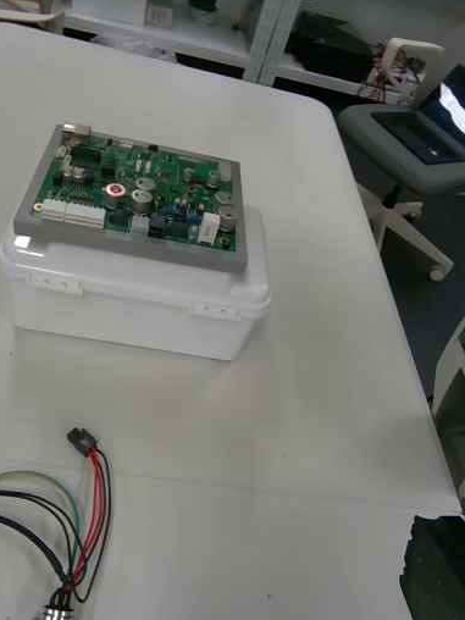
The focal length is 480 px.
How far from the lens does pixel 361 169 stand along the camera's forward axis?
7.274ft

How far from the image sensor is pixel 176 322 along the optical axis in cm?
45.6

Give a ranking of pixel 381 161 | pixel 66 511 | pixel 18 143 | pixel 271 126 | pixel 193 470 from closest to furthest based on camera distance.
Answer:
pixel 66 511 < pixel 193 470 < pixel 18 143 < pixel 271 126 < pixel 381 161

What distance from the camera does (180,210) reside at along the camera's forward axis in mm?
433

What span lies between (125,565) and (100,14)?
9.034ft

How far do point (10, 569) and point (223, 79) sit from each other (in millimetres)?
1002

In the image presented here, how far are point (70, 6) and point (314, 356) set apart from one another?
8.490 feet

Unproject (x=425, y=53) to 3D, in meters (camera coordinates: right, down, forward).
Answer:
(0.723, -0.967, 1.841)

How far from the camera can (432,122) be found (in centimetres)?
186.8

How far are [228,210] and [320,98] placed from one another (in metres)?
2.833

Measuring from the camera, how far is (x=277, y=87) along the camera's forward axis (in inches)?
114.14

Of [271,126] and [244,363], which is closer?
[244,363]

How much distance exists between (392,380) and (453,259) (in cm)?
176.9

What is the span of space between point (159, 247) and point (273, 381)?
0.213m

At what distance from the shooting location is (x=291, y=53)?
9.281ft

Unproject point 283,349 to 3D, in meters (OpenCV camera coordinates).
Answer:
(0.059, 0.046, 0.563)

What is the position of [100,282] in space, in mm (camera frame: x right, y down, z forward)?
(-113, -24, 406)

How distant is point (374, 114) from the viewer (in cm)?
178.6

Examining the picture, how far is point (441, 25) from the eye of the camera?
288.6cm

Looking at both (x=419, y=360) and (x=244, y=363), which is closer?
(x=244, y=363)

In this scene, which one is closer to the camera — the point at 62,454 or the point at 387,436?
the point at 62,454

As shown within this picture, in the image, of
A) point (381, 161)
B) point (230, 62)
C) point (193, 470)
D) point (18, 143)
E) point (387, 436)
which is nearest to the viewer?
point (193, 470)

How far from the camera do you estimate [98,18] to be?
244.1 cm
